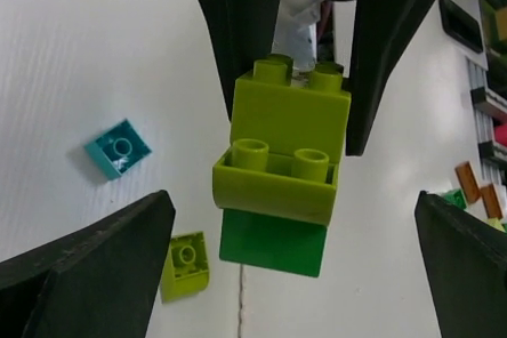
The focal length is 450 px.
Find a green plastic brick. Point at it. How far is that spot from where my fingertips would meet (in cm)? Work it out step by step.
Where the fingertips would meet: at (292, 204), depth ~ 14.9 cm
Green plastic brick: at (185, 276), depth ~ 33.2 cm
Forward = object depth - fingertip depth = 33.2 - 14.9 = 18.3 cm
Right of the fingertips ~ -8.8 cm
Down from the fingertips ~ 7.7 cm
Total distance = sqrt(forward**2 + right**2 + down**2) = sqrt(18.3**2 + (-8.8)**2 + 7.7**2) = 21.7 cm
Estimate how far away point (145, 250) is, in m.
0.129
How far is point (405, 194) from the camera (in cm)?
59.7
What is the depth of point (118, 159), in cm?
32.0
